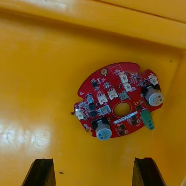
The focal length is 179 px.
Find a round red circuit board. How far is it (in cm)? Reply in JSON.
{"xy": [120, 100], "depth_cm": 18.4}
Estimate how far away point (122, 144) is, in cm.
21.5
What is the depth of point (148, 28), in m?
0.110
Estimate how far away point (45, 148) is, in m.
0.210
